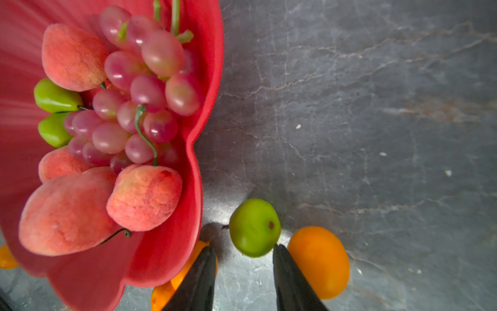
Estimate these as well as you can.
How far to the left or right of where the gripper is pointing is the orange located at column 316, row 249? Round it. 4cm to the right.
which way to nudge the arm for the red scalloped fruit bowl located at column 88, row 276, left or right Left.
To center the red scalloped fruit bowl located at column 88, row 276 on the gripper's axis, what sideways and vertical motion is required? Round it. 11cm to the left; 4cm down.
